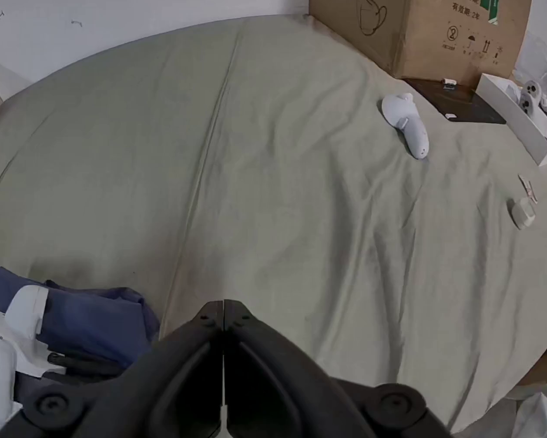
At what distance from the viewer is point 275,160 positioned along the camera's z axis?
318 millimetres

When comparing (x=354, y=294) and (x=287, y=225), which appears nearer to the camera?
(x=354, y=294)

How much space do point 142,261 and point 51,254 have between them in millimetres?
146

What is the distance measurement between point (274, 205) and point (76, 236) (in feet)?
0.840

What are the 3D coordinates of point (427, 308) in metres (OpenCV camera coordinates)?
(0.166, 0.093, 0.222)

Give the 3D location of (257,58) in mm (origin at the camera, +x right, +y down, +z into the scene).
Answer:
(-21, -365, 490)

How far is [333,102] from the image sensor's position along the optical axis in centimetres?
39.4

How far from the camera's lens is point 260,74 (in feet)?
1.460

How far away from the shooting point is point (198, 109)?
14.89 inches

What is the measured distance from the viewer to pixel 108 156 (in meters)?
0.321

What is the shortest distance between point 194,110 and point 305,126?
19.0 centimetres

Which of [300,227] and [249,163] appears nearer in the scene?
[300,227]

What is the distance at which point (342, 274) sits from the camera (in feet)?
0.790

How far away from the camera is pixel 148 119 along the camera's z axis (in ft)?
1.211

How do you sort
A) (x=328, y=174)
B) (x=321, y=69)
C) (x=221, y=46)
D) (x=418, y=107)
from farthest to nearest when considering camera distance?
(x=221, y=46) → (x=321, y=69) → (x=418, y=107) → (x=328, y=174)

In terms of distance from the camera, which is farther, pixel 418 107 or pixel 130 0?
pixel 130 0

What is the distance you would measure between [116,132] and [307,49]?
0.493m

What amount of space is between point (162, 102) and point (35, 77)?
3.137 ft

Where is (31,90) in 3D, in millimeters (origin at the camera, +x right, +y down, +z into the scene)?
(-949, -521, 561)

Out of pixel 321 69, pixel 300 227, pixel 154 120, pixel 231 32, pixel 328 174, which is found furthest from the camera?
pixel 231 32

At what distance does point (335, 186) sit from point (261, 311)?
0.168m

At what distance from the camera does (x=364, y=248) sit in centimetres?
25.6

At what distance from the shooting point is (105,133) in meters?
0.353
